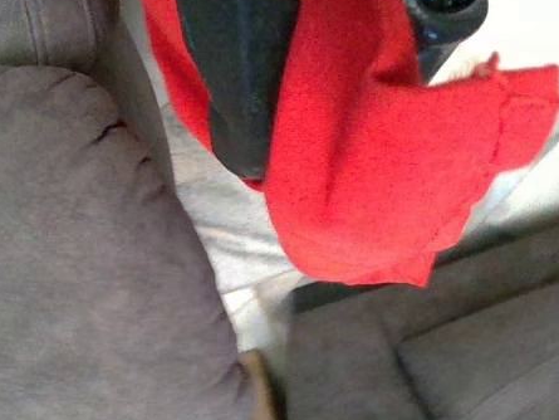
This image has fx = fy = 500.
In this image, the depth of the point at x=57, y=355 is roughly 22.5 cm.
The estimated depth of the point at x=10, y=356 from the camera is 21.9 cm.
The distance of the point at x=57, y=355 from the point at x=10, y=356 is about 1.9 cm.
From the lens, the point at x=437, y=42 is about 6.5 cm away.
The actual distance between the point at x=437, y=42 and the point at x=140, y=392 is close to 23.2 cm.
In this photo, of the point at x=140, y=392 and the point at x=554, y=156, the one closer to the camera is the point at x=140, y=392.
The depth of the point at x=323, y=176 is 6.4 cm.
